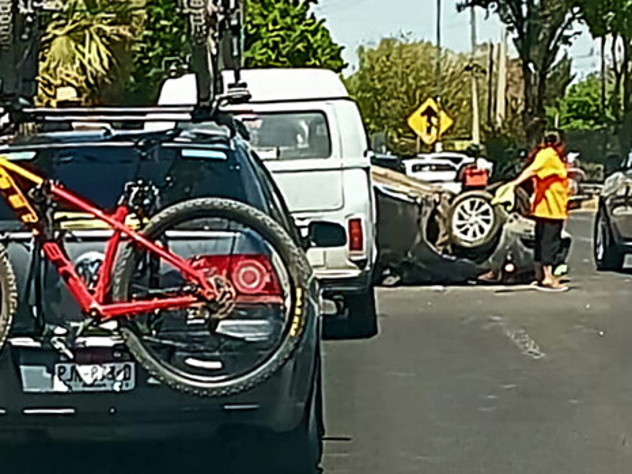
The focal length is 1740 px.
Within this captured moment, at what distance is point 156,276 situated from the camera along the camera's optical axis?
7657 mm

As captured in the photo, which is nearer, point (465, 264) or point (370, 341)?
point (370, 341)

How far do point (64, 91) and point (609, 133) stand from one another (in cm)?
3412

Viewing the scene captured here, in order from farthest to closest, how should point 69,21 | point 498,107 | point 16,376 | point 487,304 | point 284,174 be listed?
point 498,107, point 69,21, point 487,304, point 284,174, point 16,376

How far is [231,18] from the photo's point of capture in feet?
44.2

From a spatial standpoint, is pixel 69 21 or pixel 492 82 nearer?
pixel 69 21

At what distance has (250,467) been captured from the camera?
8.55 metres

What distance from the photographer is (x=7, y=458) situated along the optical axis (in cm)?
885

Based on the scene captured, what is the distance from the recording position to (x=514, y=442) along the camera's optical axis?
30.6 feet

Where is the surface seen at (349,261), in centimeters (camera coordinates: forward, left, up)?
(1366, -27, -19)

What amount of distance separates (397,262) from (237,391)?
11.2 meters

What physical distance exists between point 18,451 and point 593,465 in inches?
115

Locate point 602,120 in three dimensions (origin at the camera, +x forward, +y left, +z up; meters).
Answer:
(58.10, -9.58, 3.90)

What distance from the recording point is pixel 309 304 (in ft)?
25.6

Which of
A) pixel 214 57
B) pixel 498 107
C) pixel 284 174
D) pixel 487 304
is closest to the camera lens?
pixel 214 57

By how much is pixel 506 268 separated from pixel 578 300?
1833 millimetres

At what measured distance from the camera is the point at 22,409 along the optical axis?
296 inches

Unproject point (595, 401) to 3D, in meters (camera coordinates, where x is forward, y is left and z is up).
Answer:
(10.72, -1.73, -1.01)

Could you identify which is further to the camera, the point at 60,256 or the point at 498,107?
the point at 498,107

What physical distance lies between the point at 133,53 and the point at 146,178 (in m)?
19.2

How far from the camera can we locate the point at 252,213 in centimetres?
758

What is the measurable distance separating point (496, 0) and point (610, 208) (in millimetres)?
32911

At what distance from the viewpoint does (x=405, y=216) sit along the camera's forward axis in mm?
17943
